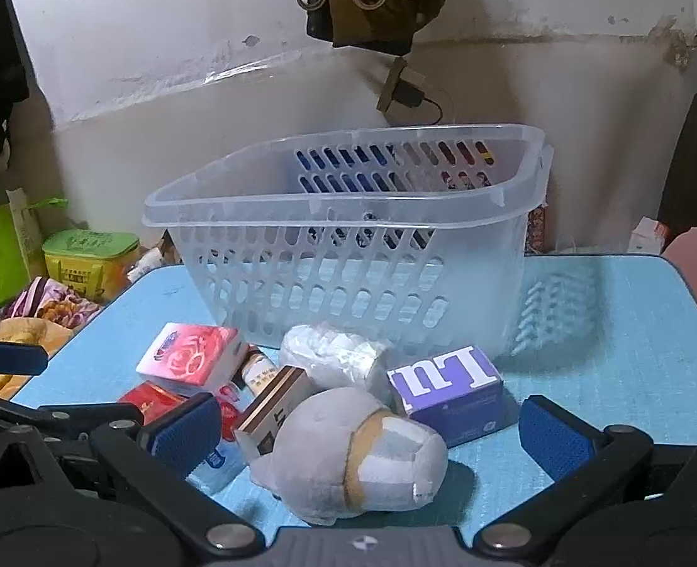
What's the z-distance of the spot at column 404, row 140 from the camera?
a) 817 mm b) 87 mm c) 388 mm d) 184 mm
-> c
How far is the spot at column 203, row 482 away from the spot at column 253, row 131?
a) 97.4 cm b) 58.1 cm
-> a
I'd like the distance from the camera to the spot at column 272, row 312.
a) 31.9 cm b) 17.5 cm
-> a
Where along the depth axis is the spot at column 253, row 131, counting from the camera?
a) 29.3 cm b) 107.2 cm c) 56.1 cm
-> b
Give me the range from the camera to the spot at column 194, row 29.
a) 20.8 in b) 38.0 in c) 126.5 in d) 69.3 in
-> b
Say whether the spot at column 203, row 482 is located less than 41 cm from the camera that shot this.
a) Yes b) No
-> a
